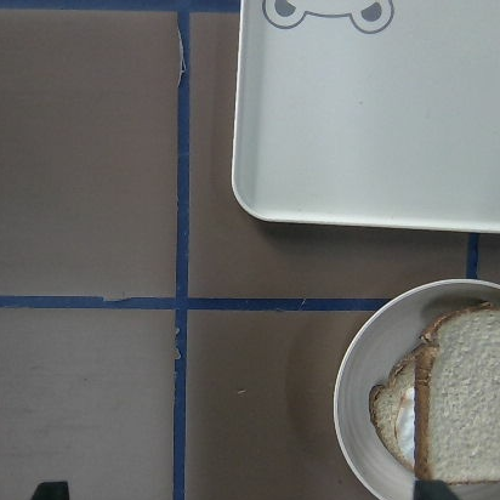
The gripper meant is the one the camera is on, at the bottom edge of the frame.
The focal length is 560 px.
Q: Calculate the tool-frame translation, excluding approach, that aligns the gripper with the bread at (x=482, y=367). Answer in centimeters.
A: 21.0 cm to the right, 3.1 cm down
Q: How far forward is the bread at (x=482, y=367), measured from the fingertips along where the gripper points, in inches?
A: 10.8 in
